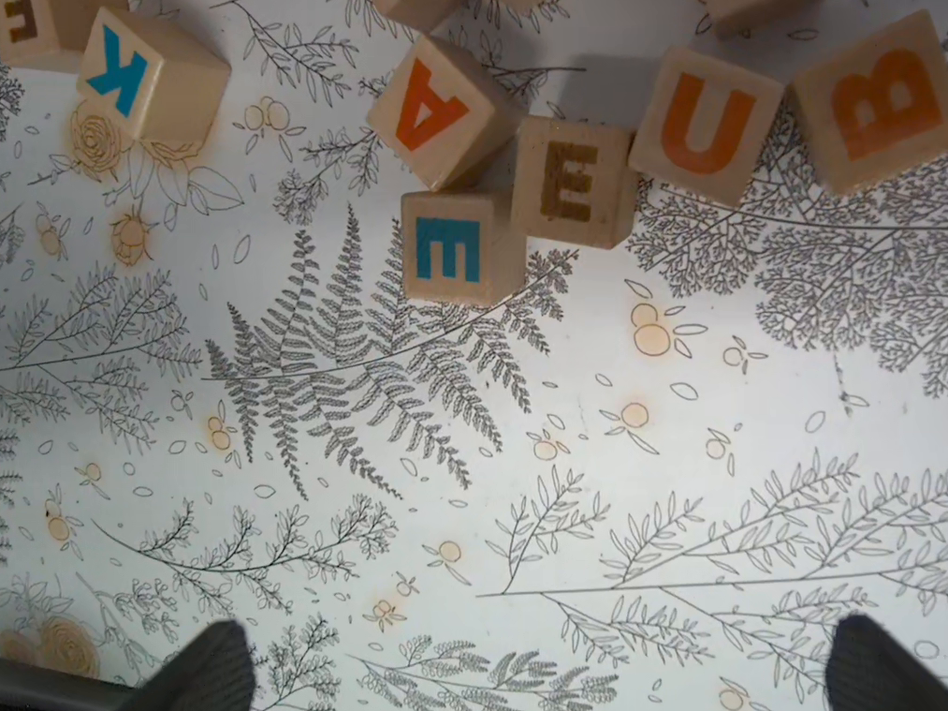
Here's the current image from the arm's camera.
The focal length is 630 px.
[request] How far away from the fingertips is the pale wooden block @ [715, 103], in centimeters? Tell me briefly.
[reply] Distance from the claw tips to the pale wooden block @ [715, 103] is estimated at 11.9 cm.
